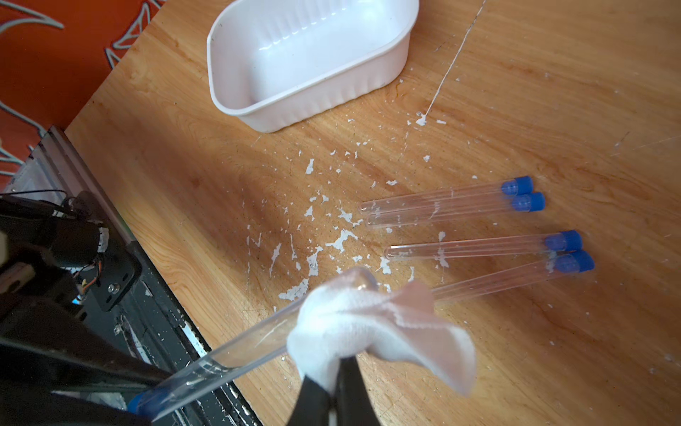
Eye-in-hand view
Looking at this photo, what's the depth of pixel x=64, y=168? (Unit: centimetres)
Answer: 43.9 cm
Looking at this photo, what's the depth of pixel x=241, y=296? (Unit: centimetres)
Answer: 28.4 cm
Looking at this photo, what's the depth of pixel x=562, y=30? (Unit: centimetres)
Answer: 25.7 cm
